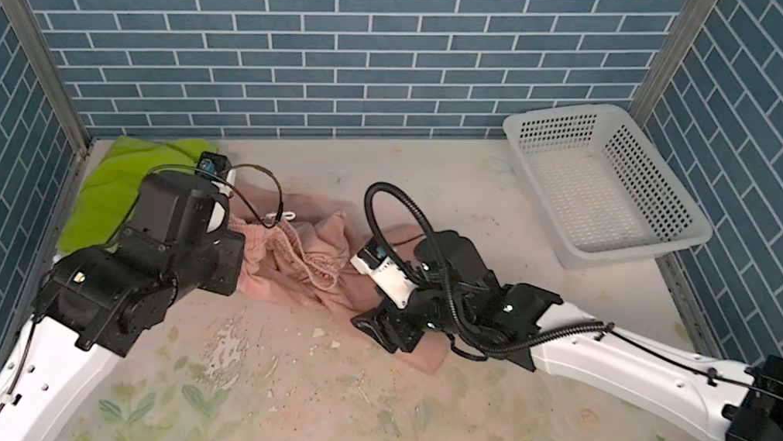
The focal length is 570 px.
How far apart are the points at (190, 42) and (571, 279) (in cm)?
83.5
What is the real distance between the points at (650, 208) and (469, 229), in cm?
34.7
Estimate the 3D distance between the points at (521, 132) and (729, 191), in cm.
37.1
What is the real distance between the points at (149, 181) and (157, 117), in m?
0.80
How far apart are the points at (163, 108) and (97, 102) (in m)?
0.14
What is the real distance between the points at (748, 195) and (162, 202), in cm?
91.3
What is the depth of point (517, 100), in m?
1.21
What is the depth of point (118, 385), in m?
0.90
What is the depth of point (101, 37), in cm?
109.1
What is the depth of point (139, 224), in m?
0.50
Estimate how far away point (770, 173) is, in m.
0.86
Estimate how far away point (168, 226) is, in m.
0.49
